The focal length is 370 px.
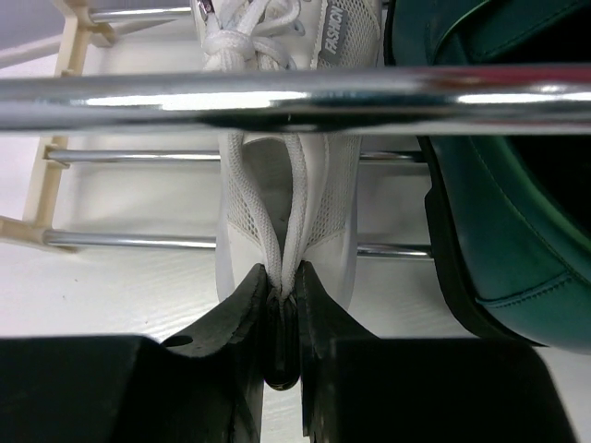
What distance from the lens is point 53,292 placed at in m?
0.256

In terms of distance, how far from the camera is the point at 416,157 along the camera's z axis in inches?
8.50

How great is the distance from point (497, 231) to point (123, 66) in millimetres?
296

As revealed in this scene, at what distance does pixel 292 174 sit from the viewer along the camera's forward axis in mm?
139

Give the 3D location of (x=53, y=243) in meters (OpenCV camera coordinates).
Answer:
(-0.160, 0.012, 0.237)

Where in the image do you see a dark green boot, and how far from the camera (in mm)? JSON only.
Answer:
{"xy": [499, 231], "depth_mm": 134}

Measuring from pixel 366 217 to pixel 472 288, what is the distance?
0.092 m

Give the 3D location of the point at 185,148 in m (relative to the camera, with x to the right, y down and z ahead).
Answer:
(-0.082, -0.055, 0.265)

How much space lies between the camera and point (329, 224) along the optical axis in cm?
14.1

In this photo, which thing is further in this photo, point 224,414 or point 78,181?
point 78,181

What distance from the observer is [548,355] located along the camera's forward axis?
0.211m

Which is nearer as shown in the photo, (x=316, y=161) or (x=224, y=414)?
(x=224, y=414)

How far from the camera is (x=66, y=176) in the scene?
27.5 centimetres

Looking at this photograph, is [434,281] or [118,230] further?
[118,230]

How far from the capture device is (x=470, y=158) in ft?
0.470

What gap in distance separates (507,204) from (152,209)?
0.222 m

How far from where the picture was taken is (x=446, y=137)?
0.532 feet

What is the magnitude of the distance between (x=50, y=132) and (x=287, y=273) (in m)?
0.084
